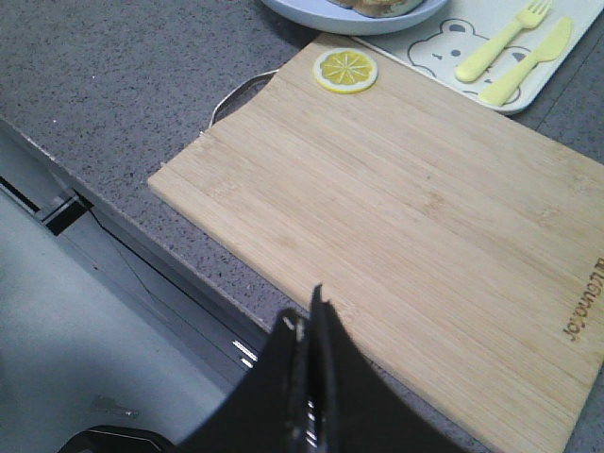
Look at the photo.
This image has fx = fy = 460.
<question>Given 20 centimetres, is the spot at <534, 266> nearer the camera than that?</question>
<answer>nope</answer>
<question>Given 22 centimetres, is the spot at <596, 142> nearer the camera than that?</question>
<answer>nope</answer>
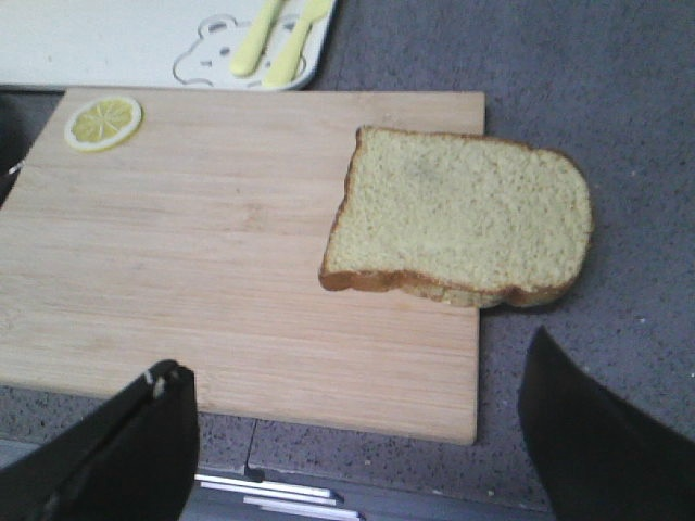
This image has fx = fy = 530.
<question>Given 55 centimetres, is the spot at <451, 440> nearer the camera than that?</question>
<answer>yep</answer>
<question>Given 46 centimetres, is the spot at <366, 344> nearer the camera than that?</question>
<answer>yep</answer>
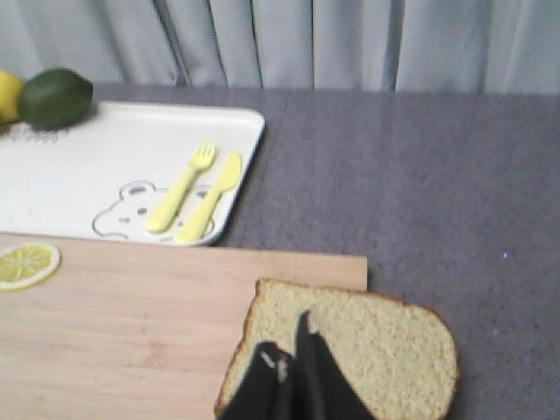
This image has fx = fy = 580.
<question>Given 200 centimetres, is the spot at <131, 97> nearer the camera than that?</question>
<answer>yep</answer>
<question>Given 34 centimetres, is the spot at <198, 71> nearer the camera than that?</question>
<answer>nope</answer>
